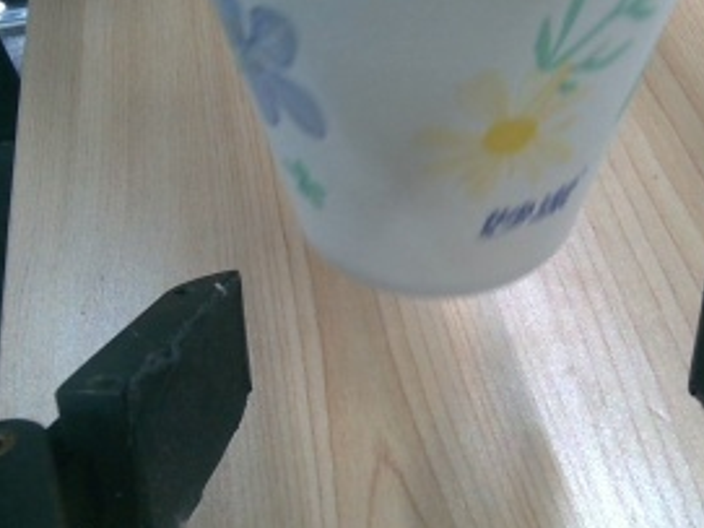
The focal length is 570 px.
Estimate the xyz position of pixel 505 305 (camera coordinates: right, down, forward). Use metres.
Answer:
(0.045, 0.012, 0.160)

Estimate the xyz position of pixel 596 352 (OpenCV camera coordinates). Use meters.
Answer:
(0.068, 0.025, 0.151)

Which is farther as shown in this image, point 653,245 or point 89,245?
point 89,245

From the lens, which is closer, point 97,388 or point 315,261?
point 97,388

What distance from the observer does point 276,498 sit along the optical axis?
0.14 metres

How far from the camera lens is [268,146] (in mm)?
195

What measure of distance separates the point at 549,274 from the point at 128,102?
0.519ft

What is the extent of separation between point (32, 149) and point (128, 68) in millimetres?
44

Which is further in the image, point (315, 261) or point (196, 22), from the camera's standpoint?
point (196, 22)

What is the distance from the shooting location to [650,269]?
0.16 m

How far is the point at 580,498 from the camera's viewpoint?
0.444 ft

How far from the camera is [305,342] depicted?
6.41 inches

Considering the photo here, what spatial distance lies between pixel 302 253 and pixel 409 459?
0.224 feet

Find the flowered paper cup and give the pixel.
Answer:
[442, 100]

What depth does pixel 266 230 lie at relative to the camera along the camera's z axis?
7.12 inches

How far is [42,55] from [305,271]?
0.14m

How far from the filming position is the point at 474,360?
6.07 inches

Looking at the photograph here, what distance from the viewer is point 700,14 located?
0.663 ft
